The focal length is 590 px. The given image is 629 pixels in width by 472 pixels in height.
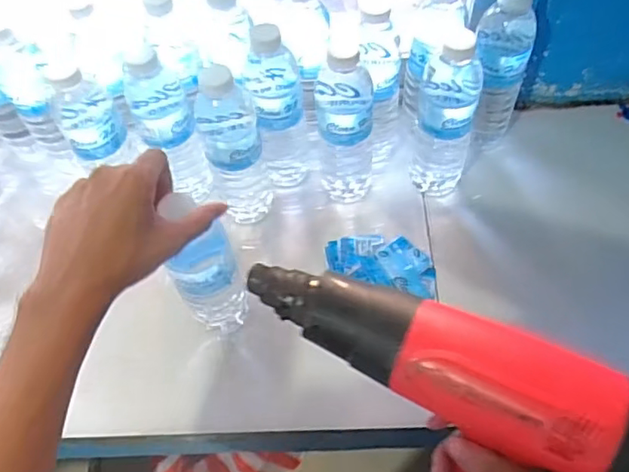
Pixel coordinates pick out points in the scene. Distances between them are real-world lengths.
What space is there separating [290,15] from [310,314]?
377mm

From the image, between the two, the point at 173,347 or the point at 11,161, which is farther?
the point at 11,161

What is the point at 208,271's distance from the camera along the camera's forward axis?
0.510m

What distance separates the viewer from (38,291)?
375mm

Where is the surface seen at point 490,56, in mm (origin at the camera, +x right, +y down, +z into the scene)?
(187, -190, 624)

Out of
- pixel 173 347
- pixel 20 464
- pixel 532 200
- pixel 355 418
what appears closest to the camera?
pixel 20 464

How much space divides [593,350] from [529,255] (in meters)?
0.121

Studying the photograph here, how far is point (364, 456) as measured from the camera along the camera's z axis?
134.9cm

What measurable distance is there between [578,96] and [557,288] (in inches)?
11.09

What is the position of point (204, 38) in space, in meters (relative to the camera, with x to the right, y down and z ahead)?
(-0.122, -0.219, 0.652)

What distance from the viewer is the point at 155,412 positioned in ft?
1.957

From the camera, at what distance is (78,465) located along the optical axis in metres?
1.233

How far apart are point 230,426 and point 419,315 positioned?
0.277 metres

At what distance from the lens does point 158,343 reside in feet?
2.111

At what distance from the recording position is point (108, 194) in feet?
1.311

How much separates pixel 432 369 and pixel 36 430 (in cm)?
24.2

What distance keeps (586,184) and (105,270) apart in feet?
1.974

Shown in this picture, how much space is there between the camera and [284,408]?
0.567 meters

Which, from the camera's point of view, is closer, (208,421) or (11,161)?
(208,421)

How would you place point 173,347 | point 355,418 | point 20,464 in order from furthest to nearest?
point 173,347 → point 355,418 → point 20,464

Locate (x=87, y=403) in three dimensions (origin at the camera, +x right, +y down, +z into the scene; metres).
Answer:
(-0.235, 0.173, 0.609)

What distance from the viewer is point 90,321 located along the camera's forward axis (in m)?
0.382

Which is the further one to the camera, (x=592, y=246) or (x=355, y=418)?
(x=592, y=246)
